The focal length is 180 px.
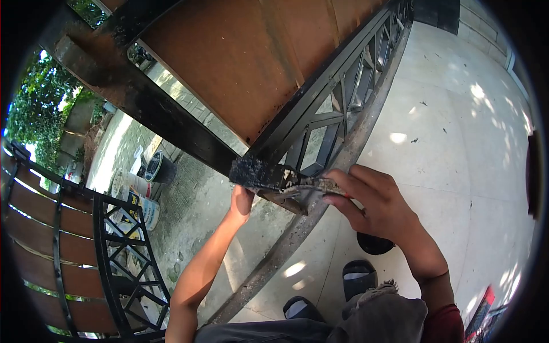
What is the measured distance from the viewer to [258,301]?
552 mm

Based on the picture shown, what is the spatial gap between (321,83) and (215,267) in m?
0.435

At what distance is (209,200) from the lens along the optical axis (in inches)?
37.94

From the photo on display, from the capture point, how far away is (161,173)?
118.7 cm

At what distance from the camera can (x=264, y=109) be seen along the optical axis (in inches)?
10.46

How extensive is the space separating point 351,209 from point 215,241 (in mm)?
269

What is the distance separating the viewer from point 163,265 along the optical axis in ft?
3.154

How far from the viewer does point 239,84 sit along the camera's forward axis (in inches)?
7.98

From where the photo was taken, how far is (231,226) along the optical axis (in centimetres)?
34.8

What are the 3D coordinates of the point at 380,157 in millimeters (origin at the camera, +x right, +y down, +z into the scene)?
(405, -69, 566)

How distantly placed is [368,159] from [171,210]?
128.6cm

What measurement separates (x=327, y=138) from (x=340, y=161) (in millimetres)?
210

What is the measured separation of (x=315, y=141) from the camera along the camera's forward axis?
2.453 feet

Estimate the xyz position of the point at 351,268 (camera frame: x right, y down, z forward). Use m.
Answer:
(0.259, 0.301, 0.469)

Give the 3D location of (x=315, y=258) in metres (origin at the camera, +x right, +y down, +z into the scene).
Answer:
(0.151, 0.287, 0.548)

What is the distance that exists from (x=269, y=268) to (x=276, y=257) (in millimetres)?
60

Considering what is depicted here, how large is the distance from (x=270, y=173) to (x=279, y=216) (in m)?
0.492

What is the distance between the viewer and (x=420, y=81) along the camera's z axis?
585 millimetres
